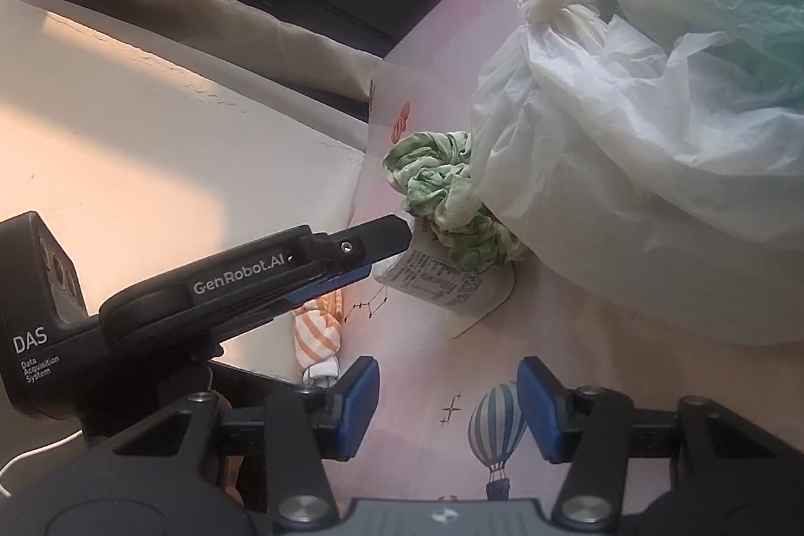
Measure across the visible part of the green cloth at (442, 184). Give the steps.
True size ≈ 8.3 cm
Endpoints: (416, 132), (486, 269)
Size in pixels = sqrt((486 - 416)^2 + (269 - 132)^2) = 154 px
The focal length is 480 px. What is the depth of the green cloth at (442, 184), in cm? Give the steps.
Depth = focal length * true size / size in pixels = 480 * 8.3 / 154 = 25.9 cm
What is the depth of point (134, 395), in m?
0.143
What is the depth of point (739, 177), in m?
0.093
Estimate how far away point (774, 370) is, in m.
0.128
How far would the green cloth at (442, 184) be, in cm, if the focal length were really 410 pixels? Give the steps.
Depth = focal length * true size / size in pixels = 410 * 8.3 / 154 = 22.1 cm
